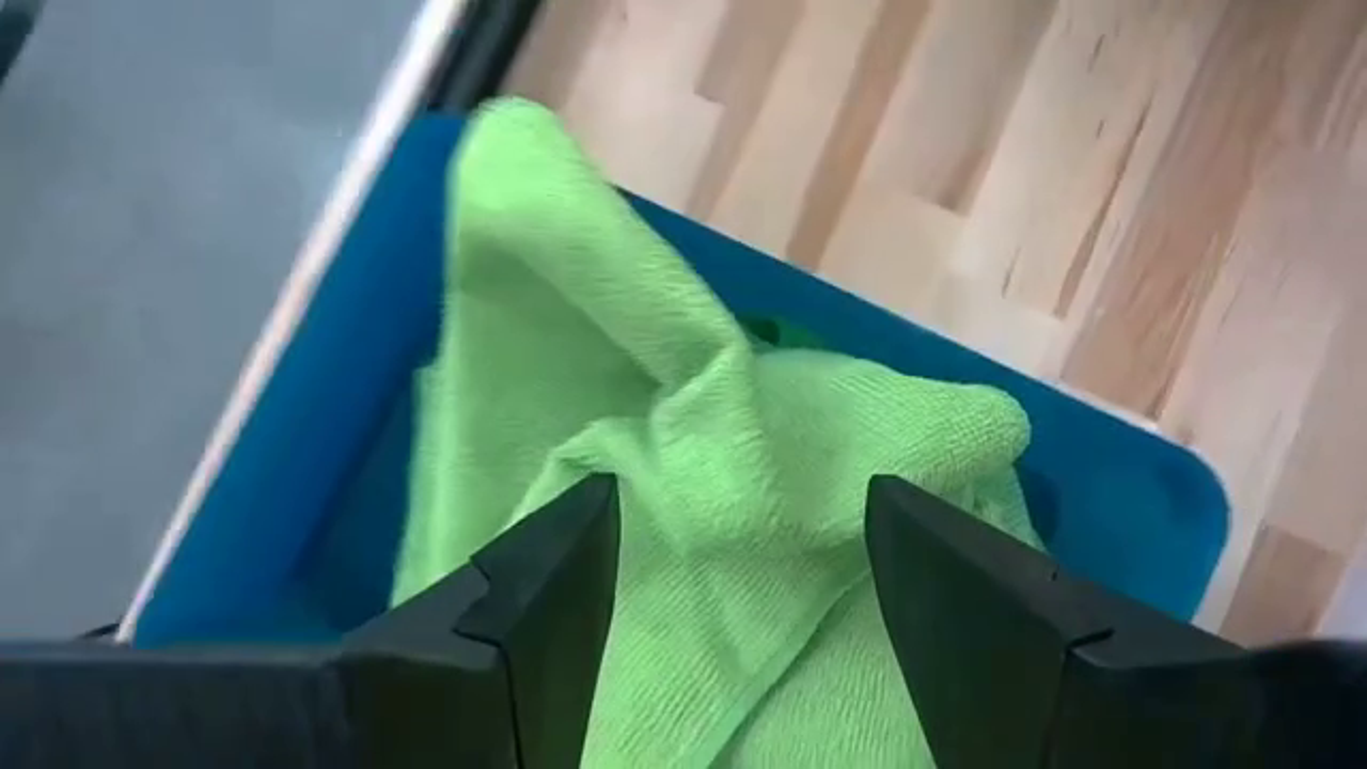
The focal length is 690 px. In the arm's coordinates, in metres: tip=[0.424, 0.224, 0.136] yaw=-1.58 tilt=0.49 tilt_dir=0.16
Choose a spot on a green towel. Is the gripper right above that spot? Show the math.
Green towel: pixel (705, 490)
Going straight down, the gripper lands at: (753, 505)
Error right in the picture ~ -0.009 m
Error up in the picture ~ 0.004 m
Picture right, in the arm's axes = (cos(yaw), sin(yaw)) = (cos(-1.58), sin(-1.58)) = (-0.009, -1.000)
Picture up, in the arm's axes = (-sin(yaw), cos(yaw)) = (1.000, -0.009)
Move = error right * picture right + error up * picture up = -0.009 * (-0.009, -1.000) + 0.004 * (1.000, -0.009) = (0.004, 0.009) m
Target = tip + move = (0.424, 0.224) + (0.004, 0.009) = (0.428, 0.233) m
Length of the move = sqrt(0.004**2 + 0.009**2) = 0.010 m
Lined up (within 0.02 m)? 0.010 < 0.02, so yes
